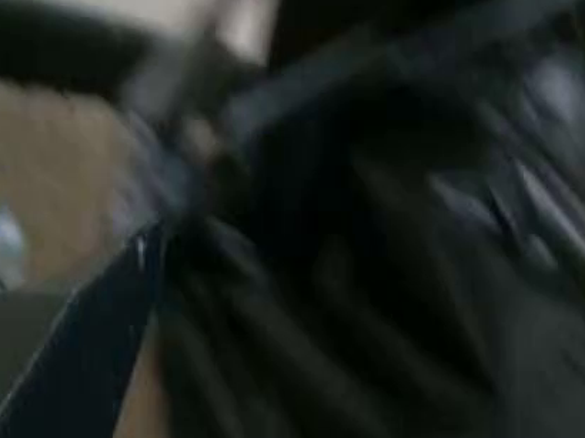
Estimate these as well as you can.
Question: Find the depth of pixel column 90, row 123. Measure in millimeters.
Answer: 439

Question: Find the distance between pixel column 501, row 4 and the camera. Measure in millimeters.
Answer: 164

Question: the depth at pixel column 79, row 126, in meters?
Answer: 0.436

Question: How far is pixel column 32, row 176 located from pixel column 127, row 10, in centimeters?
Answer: 8.8

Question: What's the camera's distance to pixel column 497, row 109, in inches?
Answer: 6.3

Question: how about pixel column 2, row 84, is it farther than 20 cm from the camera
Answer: yes

